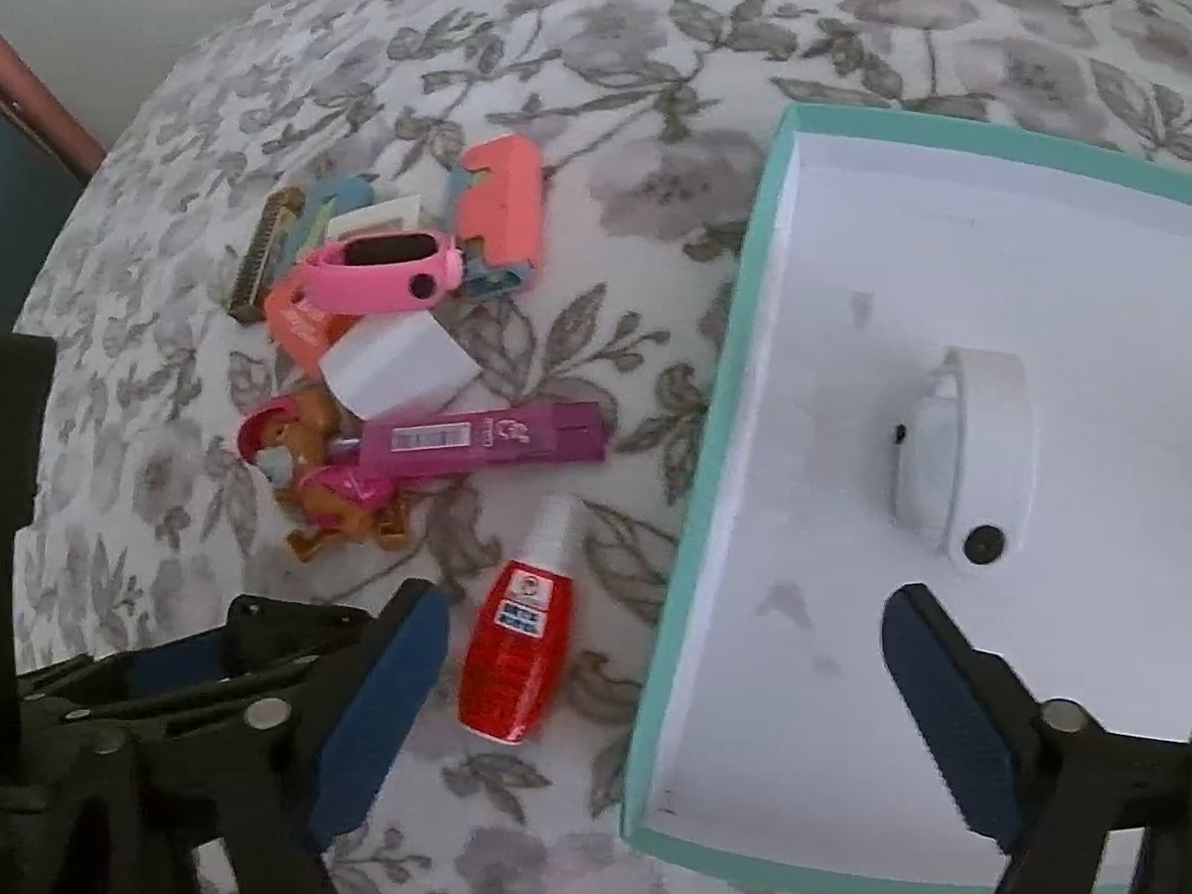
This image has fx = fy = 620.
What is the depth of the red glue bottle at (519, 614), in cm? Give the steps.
Actual span ≈ 2.5 cm
Edges: (483, 603), (569, 630)
Span in pixels = √((569 − 483)² + (630 − 603)²) = 90 px
Depth = focal length × actual span ÷ span in pixels = 620 × 2.5 ÷ 90 = 17.2 cm
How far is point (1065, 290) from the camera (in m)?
0.174
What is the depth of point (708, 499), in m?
0.157
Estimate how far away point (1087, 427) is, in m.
0.157
